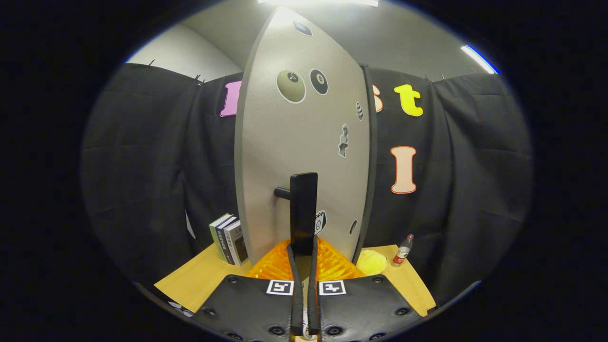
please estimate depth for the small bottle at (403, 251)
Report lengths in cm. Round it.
51

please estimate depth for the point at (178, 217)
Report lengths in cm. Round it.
78

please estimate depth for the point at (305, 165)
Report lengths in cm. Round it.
17

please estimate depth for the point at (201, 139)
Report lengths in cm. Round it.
82

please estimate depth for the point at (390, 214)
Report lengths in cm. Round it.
77

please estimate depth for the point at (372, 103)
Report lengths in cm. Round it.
33

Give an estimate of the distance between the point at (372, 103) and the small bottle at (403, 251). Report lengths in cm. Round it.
66

